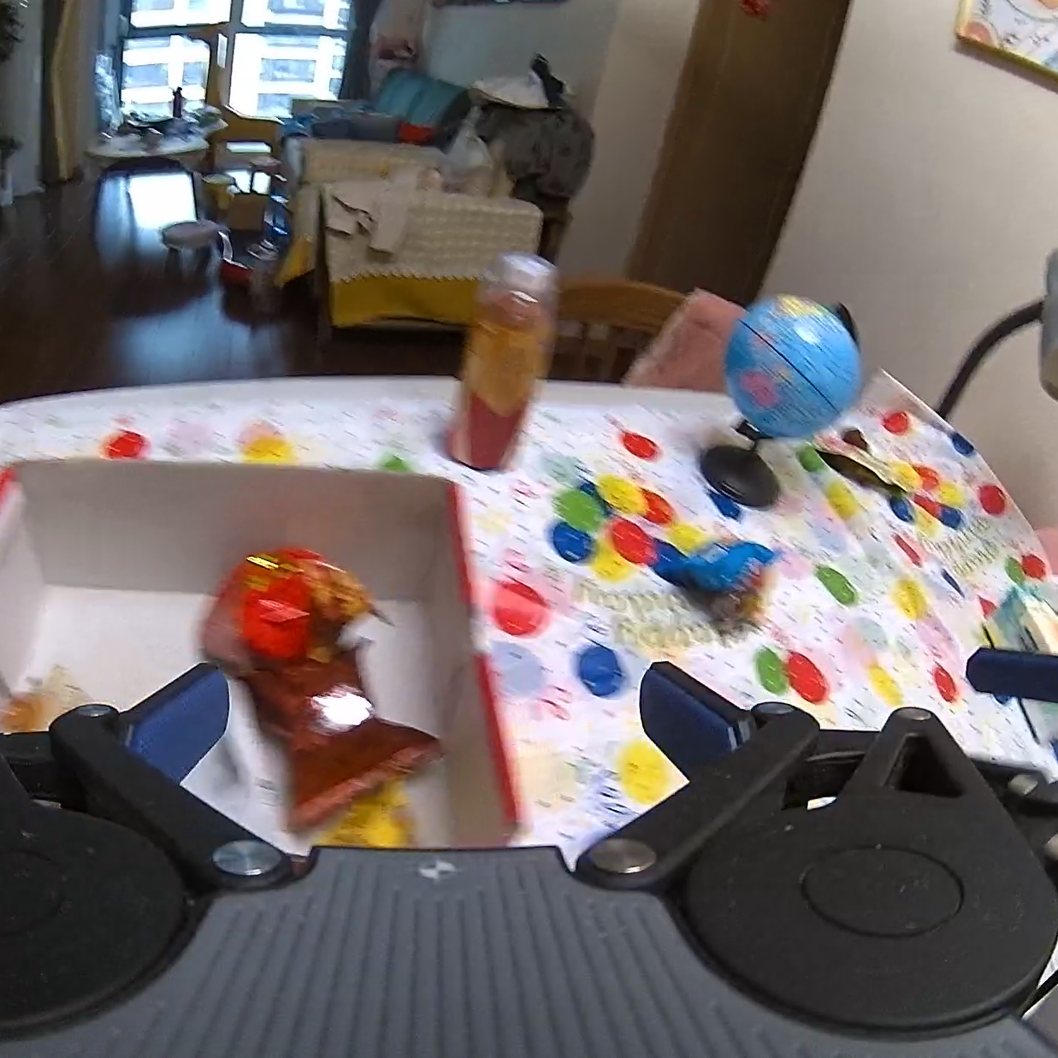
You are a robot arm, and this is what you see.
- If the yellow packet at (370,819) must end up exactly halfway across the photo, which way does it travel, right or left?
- right
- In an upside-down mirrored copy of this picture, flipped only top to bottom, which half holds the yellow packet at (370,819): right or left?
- left
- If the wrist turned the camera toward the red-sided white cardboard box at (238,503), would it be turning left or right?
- left
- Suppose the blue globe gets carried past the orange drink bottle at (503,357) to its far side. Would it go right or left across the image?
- left
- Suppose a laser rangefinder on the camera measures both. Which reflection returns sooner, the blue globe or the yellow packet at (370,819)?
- the yellow packet
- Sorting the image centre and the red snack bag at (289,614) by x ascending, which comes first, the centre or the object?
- the object
